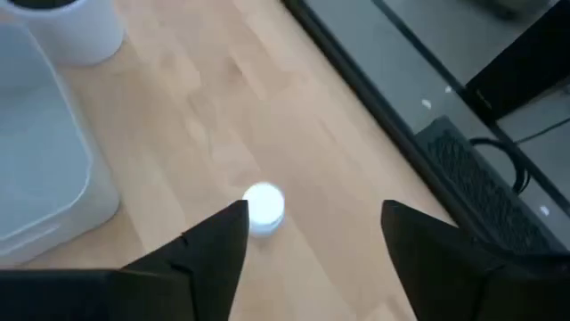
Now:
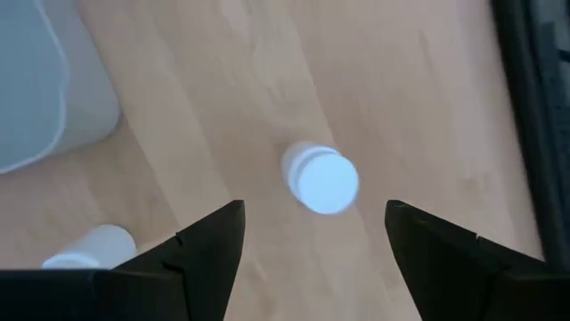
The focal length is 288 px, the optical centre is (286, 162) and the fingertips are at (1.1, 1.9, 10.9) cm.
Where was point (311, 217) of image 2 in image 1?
[273, 257]
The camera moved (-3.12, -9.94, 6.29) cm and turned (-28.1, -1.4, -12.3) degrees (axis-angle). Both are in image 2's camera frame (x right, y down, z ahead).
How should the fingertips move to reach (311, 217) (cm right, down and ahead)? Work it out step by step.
In image 1: (273, 257)
Lens distortion: small
With the camera's turn undone = (273, 257) rotated by (28.1, 1.4, 12.3) degrees = (276, 109)
Parallax in y = 109 - 217 = -108 px
Pixels from centre = 109 - 162 = -53 px
Depth = (focal length × move down - pixels from centre × move ahead) / parallax = (288 × (-9.94) - (-53) × 6.29) / (-108) = (-2862.72 - (-333.37)) / (-108) = -2529.35 / (-108) = 23.4 cm
Right of the camera = (x - centre x) × depth / focal length = (311 - 286) × 23.4 / 288 = 2.0 cm
Down from the camera = (y - centre y) × depth / focal length = (217 - 162) × 23.4 / 288 = 4.5 cm
From the fingertips = (right, down, depth) - fingertips = (2.0, 4.5, 23.4) - (1.1, 1.9, 10.9) = (0.9, 2.6, 12.5) cm
Between the fingers? no
